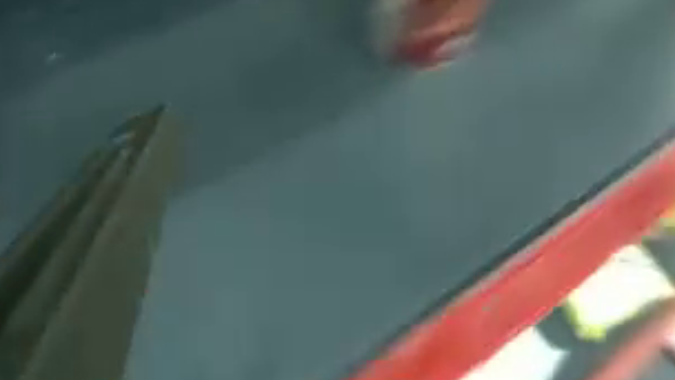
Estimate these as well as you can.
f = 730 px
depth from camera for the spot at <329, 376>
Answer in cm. 33.8 cm
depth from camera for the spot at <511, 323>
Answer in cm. 38.6 cm
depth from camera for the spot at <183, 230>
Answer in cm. 40.1 cm
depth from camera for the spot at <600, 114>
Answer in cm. 44.8 cm
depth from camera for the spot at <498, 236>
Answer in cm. 38.7 cm
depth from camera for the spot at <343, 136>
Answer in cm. 44.5 cm
